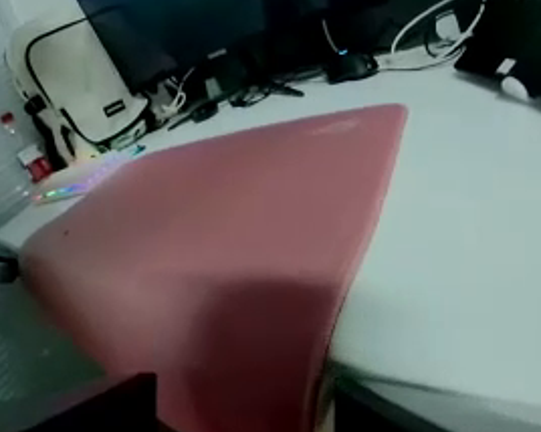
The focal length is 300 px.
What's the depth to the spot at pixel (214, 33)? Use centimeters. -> about 50.6 centimeters
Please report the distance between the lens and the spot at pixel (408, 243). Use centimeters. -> about 14.5 centimeters
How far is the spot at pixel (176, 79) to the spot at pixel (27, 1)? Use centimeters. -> about 55.3 centimeters
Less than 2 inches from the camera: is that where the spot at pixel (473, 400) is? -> no
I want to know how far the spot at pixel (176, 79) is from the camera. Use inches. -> about 26.4 inches
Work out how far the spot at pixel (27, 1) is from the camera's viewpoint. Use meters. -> about 0.611 meters
